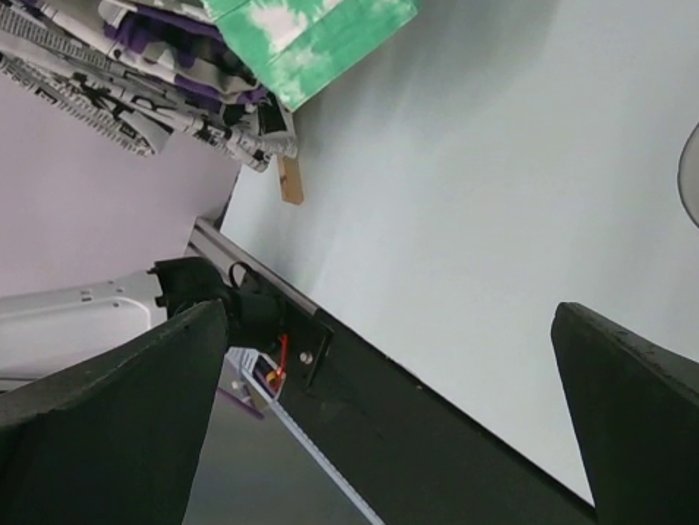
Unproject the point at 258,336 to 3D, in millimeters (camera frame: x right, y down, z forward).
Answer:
(-96, 78, 634)

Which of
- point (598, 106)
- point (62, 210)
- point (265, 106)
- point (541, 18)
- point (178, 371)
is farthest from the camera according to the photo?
point (62, 210)

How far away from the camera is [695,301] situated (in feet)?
1.120

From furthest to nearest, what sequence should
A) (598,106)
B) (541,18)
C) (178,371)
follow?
(541,18), (598,106), (178,371)

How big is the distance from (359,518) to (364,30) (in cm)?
41.4

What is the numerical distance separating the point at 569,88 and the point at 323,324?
0.332 metres

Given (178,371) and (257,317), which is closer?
(178,371)

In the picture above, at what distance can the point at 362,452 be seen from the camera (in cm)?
53.5

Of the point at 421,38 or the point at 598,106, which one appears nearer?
the point at 598,106

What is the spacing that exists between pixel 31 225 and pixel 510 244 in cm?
65.0

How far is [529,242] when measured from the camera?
43.8 cm

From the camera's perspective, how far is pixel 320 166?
0.673 m

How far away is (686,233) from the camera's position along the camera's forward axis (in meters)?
0.351

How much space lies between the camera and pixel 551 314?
41.5 cm

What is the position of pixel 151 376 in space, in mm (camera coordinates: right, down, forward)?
(-35, 20, 107)

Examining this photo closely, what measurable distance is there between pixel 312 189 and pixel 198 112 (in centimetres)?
15.8

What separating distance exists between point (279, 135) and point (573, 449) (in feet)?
1.436

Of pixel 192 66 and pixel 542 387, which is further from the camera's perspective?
pixel 192 66

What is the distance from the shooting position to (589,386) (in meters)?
0.118

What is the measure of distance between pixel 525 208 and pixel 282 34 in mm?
227

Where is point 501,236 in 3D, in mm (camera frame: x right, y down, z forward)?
(126, -22, 459)

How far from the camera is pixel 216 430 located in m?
0.745

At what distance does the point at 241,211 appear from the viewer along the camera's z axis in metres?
0.804
